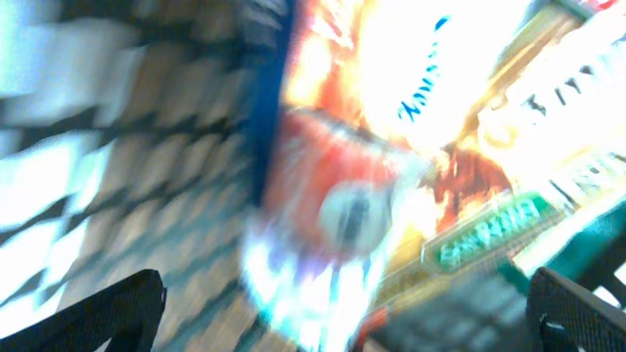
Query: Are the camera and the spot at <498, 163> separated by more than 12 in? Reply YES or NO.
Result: NO
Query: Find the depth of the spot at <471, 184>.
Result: Estimated at 162 mm.
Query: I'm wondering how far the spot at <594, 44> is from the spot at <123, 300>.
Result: 187 mm or so.
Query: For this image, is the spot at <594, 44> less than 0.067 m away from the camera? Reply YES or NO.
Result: NO
